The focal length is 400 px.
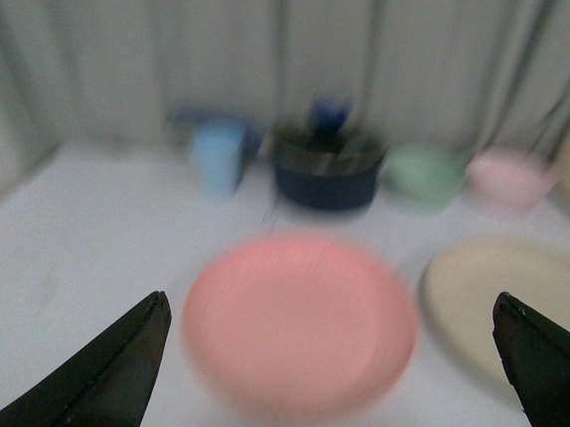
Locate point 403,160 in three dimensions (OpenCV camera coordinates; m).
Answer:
(0.171, -0.077, 0.573)

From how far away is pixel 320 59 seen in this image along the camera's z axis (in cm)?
57.0

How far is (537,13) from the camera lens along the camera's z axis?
1.732 feet

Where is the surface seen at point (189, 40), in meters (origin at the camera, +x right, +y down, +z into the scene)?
(-0.140, -0.254, 0.578)

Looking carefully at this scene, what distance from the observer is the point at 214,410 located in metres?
0.310

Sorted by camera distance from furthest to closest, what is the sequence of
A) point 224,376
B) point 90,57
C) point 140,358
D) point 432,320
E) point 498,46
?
1. point 90,57
2. point 498,46
3. point 432,320
4. point 224,376
5. point 140,358

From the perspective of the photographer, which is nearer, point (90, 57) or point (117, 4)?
point (117, 4)

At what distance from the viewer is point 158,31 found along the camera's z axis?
1.904 feet

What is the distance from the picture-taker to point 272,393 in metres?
0.320

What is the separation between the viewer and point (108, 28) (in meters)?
0.585

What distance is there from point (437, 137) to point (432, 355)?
354mm

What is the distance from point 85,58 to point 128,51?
7.5 cm

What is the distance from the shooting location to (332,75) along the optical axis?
0.584 meters

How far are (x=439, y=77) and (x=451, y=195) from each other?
18.6cm

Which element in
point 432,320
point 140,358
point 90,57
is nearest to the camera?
point 140,358

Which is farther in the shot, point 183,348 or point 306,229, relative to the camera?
point 306,229

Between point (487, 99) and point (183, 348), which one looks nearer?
point (183, 348)

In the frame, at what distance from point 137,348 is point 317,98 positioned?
56.7 centimetres

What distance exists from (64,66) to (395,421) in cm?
66.7

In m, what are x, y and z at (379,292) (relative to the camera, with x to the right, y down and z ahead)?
(0.093, 0.078, 0.392)

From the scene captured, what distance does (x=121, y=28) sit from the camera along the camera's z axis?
22.96 inches

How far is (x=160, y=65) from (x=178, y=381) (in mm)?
479

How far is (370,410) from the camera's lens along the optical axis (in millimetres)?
312
